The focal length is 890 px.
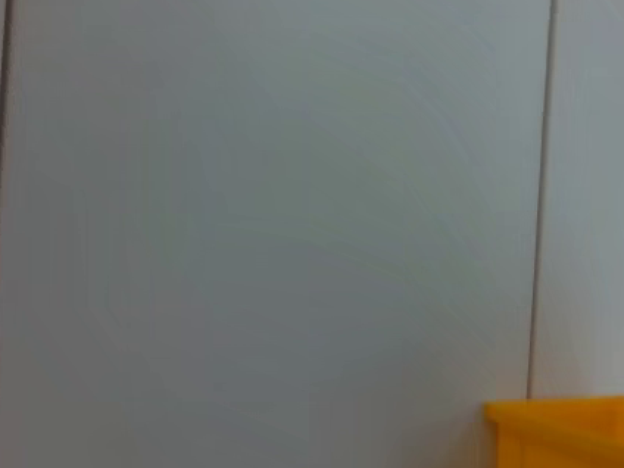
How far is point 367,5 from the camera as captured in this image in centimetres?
54.5

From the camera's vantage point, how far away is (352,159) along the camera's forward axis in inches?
21.57

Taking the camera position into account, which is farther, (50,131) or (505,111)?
(505,111)

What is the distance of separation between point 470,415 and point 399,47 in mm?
259

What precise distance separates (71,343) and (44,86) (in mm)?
126

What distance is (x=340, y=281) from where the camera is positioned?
0.549 m

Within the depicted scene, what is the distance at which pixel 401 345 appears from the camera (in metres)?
0.586

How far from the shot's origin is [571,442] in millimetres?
578

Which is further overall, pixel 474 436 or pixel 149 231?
pixel 474 436

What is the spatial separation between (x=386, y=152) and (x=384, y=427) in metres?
0.176

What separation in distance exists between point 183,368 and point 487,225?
0.840ft

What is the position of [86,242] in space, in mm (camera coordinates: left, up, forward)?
(111, -4, 442)

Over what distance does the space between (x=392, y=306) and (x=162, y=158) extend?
0.192 meters

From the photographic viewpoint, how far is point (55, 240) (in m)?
0.432

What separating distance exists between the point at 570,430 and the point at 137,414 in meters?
0.279

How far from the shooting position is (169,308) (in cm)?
47.5

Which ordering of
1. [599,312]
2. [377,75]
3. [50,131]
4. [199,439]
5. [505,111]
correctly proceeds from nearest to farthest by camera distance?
1. [50,131]
2. [199,439]
3. [377,75]
4. [505,111]
5. [599,312]

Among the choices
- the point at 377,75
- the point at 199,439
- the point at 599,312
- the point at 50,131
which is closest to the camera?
the point at 50,131

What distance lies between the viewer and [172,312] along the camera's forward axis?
47.6cm

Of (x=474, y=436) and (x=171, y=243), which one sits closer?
(x=171, y=243)

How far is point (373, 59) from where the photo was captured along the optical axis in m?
0.552

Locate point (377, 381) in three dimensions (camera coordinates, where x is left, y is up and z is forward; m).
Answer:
(-0.041, -0.094, 0.575)

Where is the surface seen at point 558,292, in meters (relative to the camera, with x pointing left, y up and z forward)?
(-0.187, -0.044, 0.692)
